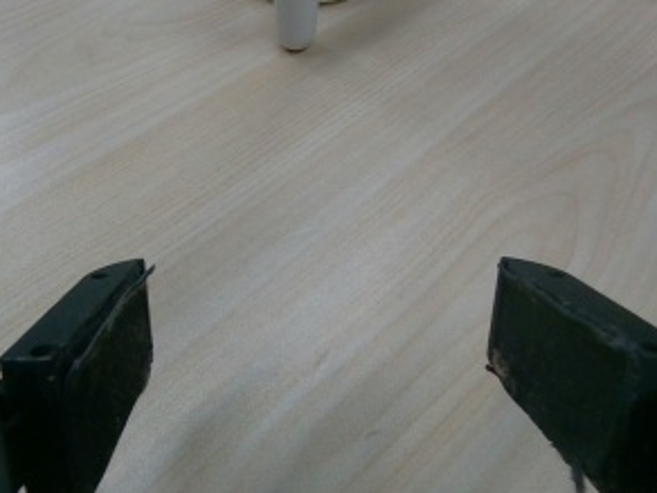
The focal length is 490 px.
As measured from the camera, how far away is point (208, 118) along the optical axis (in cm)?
18.9

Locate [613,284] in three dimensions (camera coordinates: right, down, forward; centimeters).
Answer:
(8.7, 1.2, 15.8)

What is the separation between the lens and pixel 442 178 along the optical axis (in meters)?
0.179

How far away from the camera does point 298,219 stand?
163 millimetres

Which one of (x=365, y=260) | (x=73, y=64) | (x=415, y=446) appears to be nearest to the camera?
(x=415, y=446)

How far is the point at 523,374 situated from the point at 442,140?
0.118m

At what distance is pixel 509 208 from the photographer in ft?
0.566

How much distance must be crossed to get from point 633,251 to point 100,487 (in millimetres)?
171

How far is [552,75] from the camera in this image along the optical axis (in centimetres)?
21.8

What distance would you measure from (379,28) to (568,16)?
0.093 meters

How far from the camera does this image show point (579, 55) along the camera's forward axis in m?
0.228

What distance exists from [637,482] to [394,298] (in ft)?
0.272

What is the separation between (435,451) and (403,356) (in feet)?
0.084

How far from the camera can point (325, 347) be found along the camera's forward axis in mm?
137

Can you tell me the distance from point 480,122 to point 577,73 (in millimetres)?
58

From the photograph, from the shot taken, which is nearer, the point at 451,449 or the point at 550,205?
the point at 451,449

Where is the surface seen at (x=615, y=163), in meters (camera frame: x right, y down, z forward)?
(0.105, -0.031, 0.189)

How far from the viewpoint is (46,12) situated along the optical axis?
22.5cm

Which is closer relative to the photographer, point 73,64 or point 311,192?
point 311,192

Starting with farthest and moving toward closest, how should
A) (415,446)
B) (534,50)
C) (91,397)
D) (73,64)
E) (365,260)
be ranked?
(534,50) → (73,64) → (365,260) → (415,446) → (91,397)

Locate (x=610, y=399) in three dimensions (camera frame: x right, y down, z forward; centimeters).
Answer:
(3.9, 2.1, 7.1)

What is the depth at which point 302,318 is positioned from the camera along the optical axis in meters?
0.142

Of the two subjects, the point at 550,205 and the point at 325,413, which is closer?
the point at 325,413
